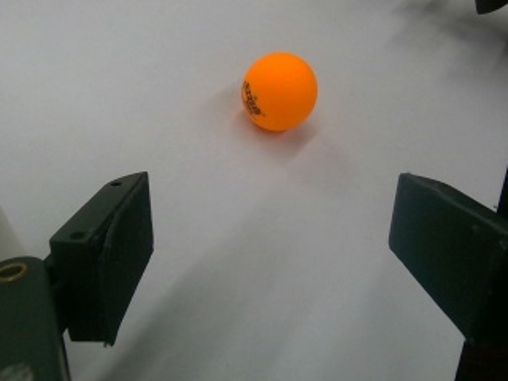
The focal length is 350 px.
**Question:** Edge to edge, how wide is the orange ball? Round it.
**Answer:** That'd be about 0.04 metres.

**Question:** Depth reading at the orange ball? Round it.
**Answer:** Around 0.17 metres.

